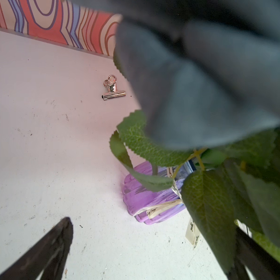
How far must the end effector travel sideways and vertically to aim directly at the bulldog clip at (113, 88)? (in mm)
78 mm to the left, 10 mm up.
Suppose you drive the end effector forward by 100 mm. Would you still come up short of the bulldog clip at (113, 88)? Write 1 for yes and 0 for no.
1
